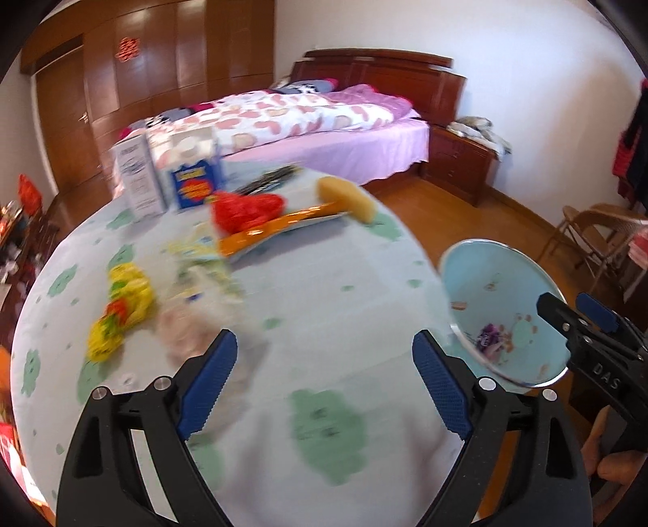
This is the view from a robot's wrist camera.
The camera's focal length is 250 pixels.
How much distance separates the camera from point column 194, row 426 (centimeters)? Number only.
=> 6.0
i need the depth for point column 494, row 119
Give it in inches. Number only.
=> 53.8
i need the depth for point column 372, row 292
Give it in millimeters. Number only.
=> 213
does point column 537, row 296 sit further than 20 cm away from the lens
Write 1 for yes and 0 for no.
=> 1
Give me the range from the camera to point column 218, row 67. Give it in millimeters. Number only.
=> 2264
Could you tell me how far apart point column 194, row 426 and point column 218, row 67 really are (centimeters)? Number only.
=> 369.3
